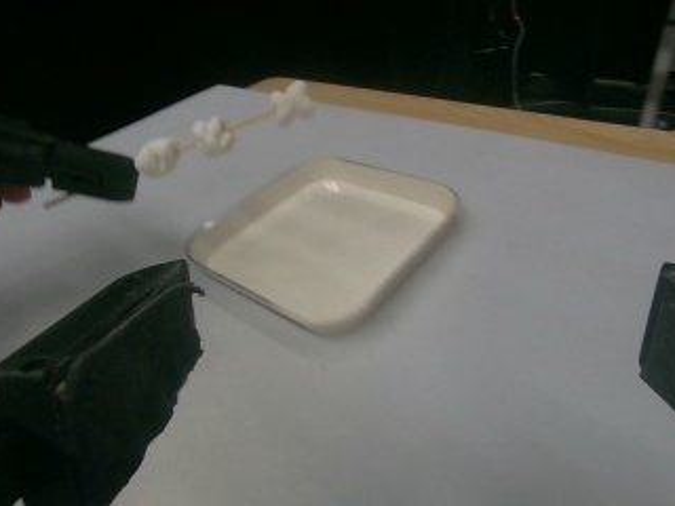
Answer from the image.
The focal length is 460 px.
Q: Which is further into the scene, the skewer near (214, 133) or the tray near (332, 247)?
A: The tray.
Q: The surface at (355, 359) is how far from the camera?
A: 24 cm.
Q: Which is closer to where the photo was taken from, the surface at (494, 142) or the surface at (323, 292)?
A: The surface at (323, 292).
